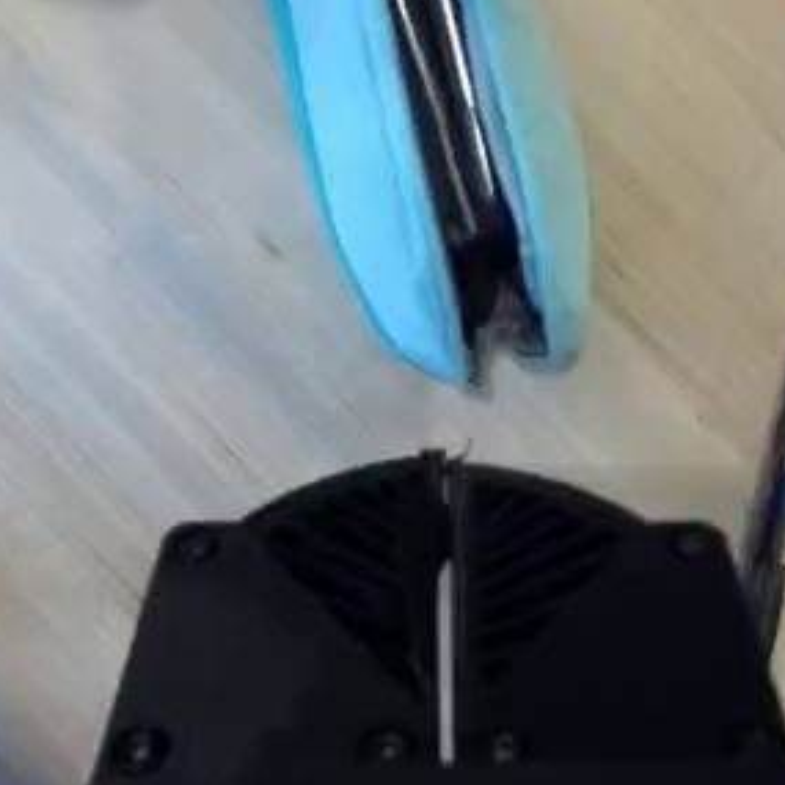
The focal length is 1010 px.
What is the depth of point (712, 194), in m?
0.378
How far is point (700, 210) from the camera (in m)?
0.378
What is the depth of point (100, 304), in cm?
37.3
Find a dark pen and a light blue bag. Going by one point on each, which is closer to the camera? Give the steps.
Dark pen: pixel (783, 488), depth ≈ 36.9 cm
Light blue bag: pixel (433, 111), depth ≈ 29.9 cm
Compare the depths: 29.9 < 36.9
Closer: light blue bag
